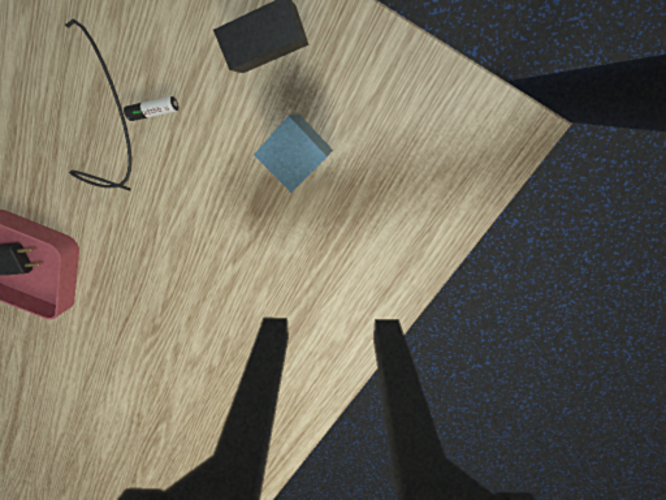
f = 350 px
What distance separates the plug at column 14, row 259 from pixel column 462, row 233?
The vector from the plug at column 14, row 259 to pixel column 462, row 233 has a length of 51.2cm.
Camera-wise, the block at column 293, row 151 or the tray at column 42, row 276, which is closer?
Of the block at column 293, row 151 and the tray at column 42, row 276, the shallower in depth is the block.
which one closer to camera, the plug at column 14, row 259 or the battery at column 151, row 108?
Of the plug at column 14, row 259 and the battery at column 151, row 108, the one in front from the camera's view is the battery.
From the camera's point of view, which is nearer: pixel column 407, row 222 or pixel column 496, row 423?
Depth-wise, of pixel column 407, row 222 and pixel column 496, row 423, the nearer is pixel column 407, row 222.
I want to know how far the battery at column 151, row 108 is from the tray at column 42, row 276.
The distance separating the battery at column 151, row 108 and the tray at column 42, row 276 is roughly 27.6cm.
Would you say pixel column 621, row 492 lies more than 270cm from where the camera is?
no
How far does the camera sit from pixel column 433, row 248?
From the lens, pixel column 433, row 248 is about 36.5cm away.
